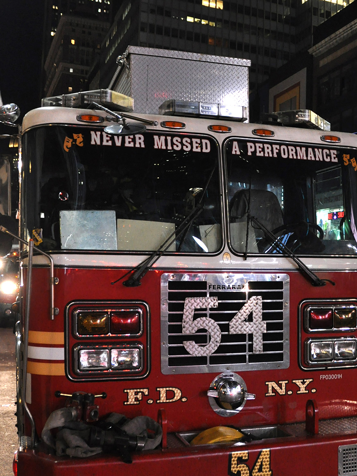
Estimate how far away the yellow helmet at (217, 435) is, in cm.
398.0
